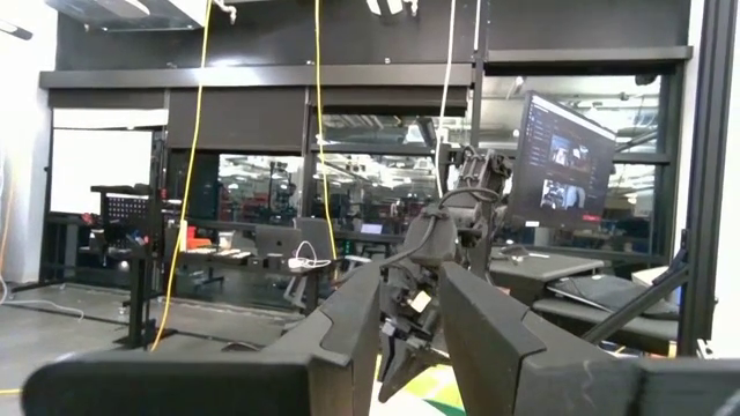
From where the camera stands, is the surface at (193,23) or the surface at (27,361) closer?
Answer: The surface at (27,361).
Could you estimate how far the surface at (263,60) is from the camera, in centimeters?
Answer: 330 cm.
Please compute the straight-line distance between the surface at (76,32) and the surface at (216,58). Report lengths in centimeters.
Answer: 155 cm.
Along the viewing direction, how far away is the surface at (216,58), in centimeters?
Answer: 338 cm.
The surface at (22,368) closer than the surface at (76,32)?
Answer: Yep.
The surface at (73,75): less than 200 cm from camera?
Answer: Nope.
